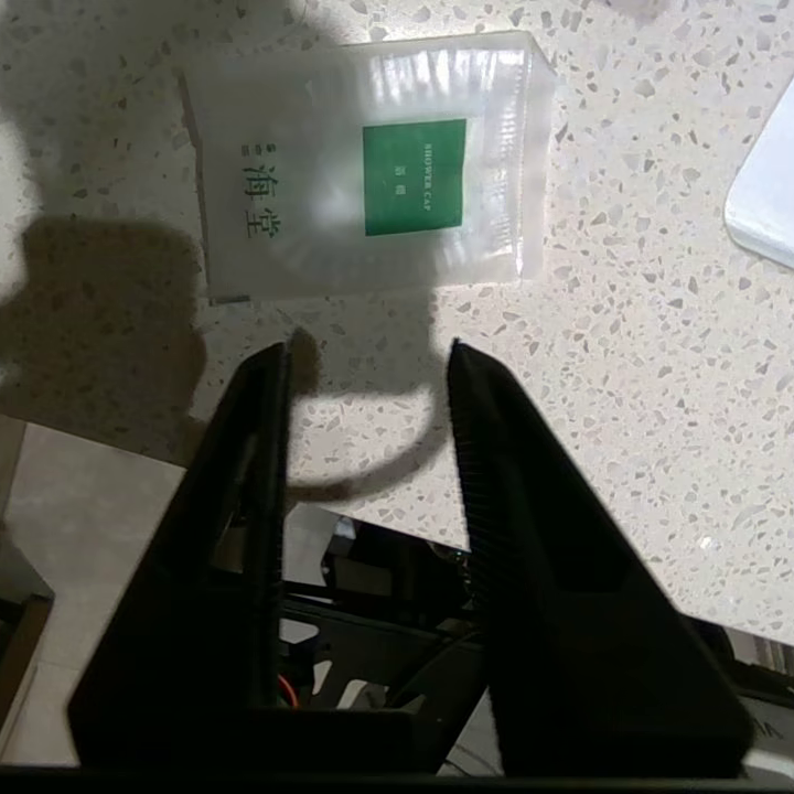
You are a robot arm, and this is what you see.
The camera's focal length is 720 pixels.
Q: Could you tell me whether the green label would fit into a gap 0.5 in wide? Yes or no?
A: No.
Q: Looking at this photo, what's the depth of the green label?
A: 7.6 in.
